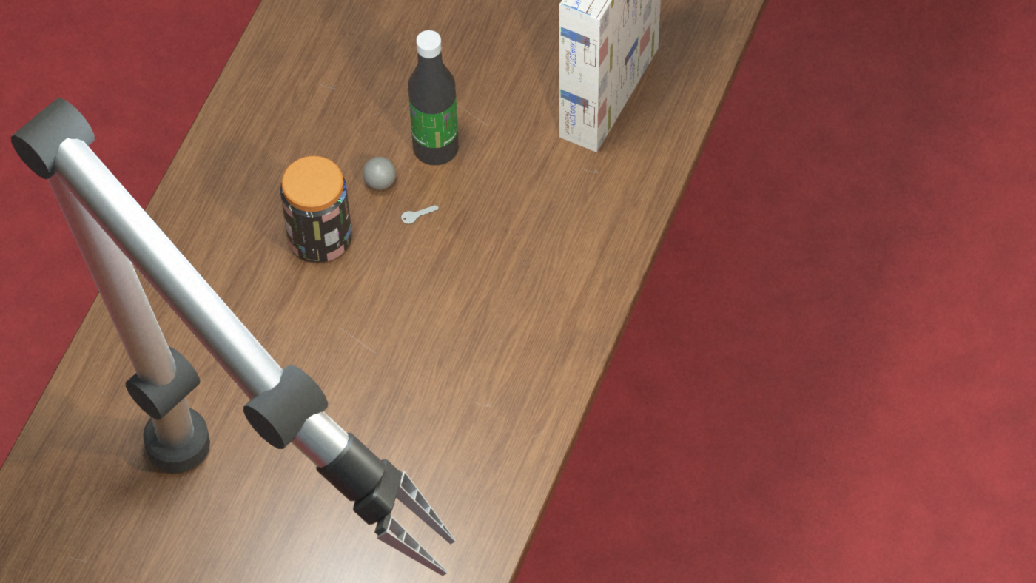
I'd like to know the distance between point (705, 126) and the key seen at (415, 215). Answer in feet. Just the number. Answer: 1.3
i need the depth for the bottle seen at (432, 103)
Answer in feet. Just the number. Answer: 11.3
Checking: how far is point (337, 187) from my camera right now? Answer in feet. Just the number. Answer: 11.2
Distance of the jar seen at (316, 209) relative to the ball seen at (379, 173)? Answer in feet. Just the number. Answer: 0.5
